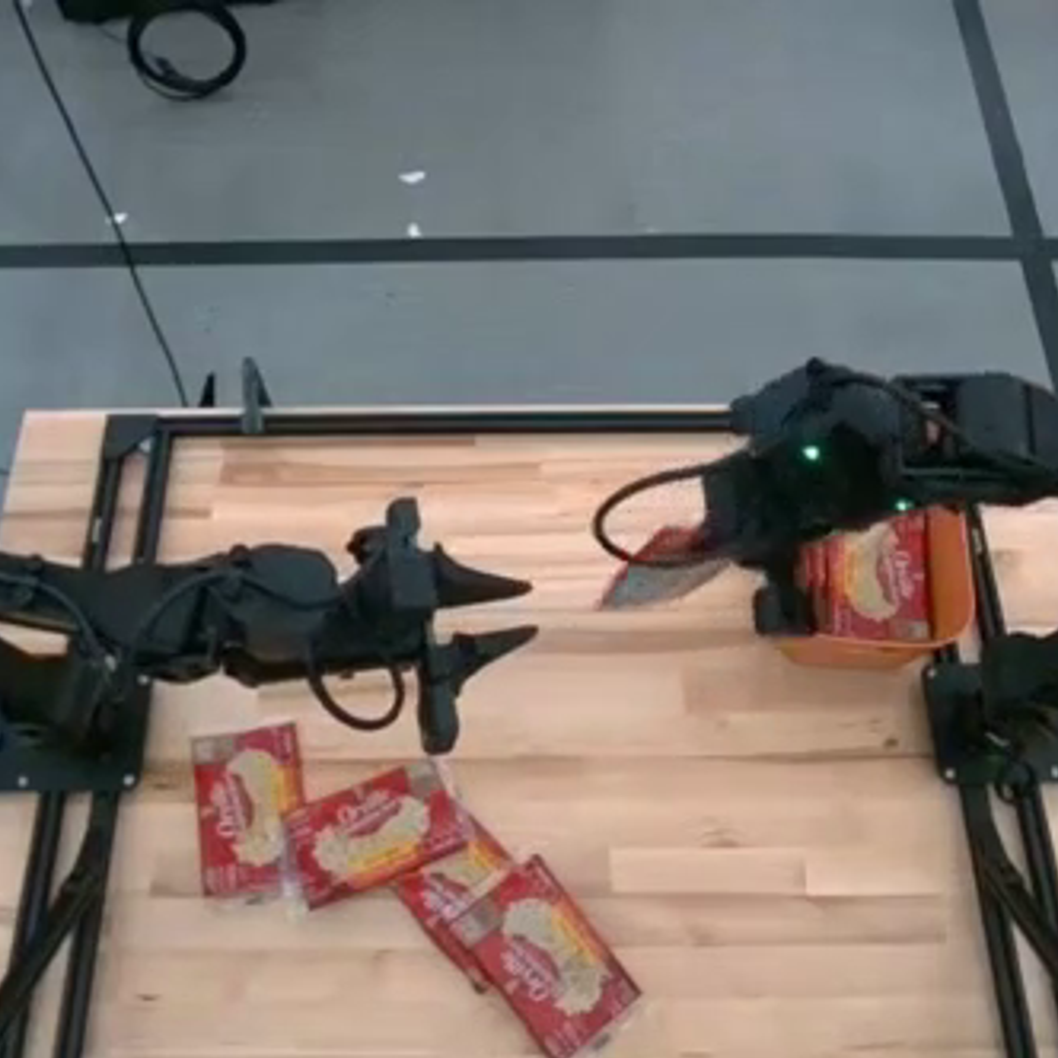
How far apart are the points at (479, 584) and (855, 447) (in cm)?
27.7
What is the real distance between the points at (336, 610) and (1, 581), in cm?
21.6
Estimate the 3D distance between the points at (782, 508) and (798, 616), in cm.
8.1
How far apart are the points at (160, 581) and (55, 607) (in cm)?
6.7
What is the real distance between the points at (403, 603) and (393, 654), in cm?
7.0
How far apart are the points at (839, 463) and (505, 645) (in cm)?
25.8
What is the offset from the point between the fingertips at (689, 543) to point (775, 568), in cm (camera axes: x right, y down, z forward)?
4.9, 2.1, -8.2
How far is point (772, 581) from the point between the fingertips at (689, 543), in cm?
11.4
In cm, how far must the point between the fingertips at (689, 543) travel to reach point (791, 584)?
11.6
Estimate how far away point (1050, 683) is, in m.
0.880
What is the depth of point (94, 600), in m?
0.671
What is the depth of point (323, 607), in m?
0.691
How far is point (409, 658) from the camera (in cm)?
70.8
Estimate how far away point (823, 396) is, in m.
0.614
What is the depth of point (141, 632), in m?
0.664
